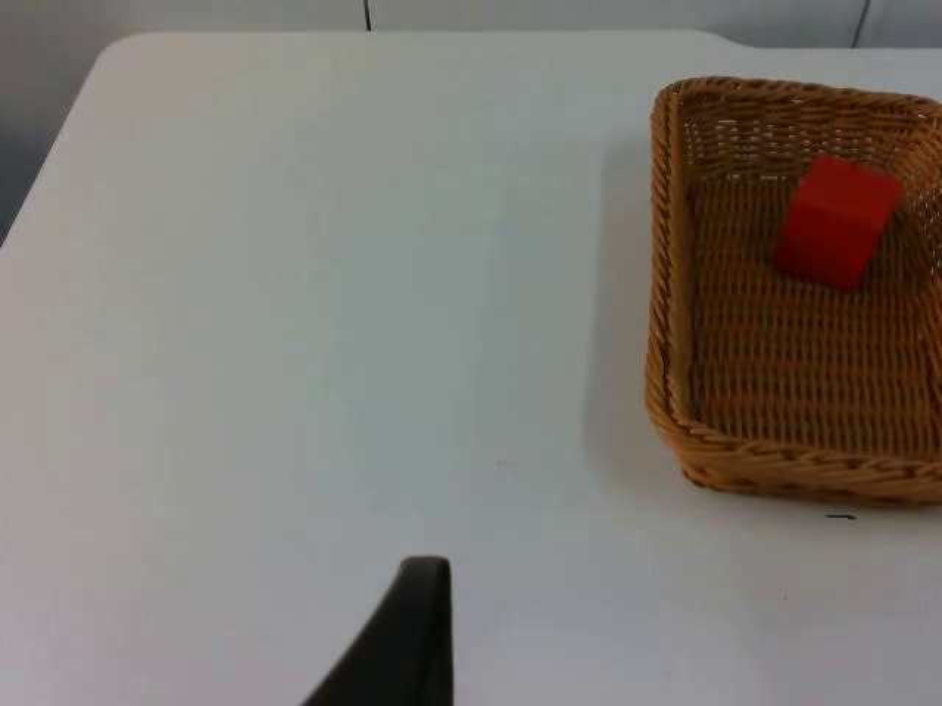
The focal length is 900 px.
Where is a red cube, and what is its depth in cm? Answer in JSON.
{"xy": [836, 221], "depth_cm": 49.0}
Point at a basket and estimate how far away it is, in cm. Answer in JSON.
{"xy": [663, 293], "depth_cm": 45.6}
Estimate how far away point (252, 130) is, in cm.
65.3
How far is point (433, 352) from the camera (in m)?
0.514
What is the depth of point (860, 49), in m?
0.704
